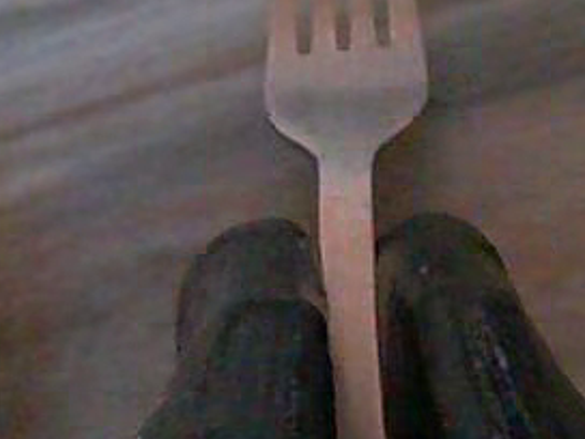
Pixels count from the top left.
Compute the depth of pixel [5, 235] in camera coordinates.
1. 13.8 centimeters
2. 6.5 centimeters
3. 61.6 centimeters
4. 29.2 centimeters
1.
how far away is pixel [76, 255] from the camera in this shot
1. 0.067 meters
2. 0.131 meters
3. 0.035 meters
2.
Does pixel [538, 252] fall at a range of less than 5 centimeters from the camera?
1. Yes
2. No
2.
